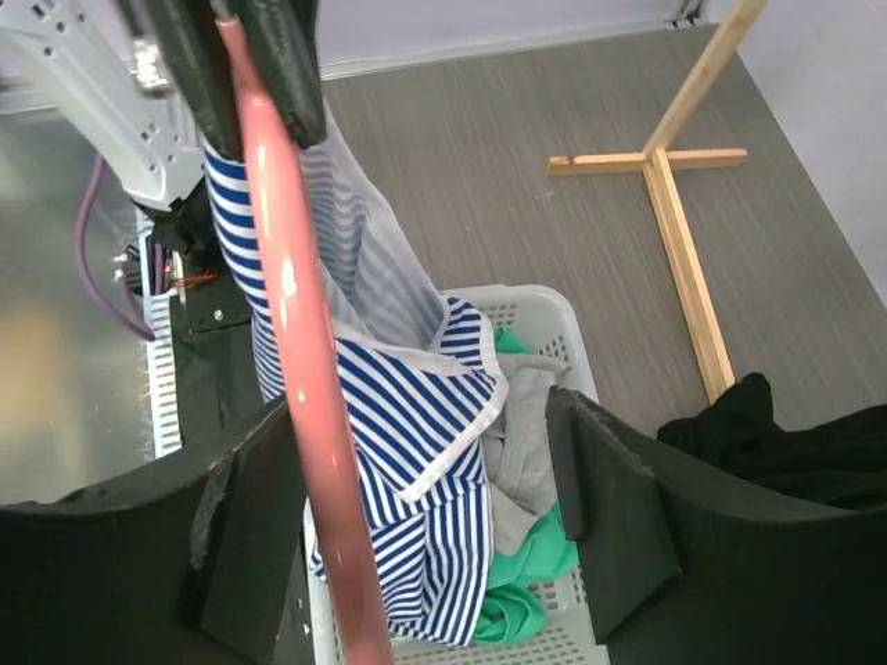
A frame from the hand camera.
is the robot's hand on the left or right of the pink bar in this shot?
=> Right.
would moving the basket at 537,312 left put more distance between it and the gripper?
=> No.
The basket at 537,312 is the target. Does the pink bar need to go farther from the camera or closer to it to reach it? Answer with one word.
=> Farther.
